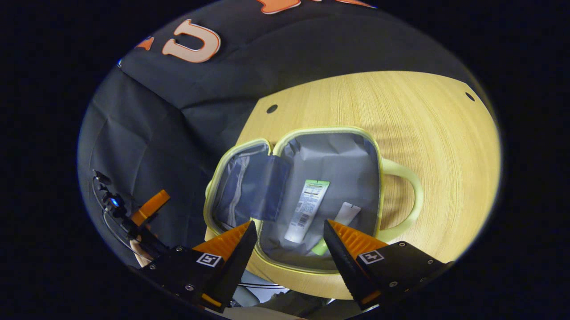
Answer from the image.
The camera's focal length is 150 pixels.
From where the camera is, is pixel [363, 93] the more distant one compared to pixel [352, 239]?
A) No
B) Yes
B
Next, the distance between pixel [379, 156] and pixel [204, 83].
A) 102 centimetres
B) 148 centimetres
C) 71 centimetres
C
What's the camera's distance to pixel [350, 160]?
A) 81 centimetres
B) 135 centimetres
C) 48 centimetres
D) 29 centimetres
D
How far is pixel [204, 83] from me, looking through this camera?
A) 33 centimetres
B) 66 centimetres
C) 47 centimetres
C
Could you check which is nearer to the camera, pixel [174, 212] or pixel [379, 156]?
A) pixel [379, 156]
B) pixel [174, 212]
A
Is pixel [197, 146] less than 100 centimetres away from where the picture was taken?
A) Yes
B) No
A
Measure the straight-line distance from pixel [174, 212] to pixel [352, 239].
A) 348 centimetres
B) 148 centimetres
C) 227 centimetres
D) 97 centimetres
D
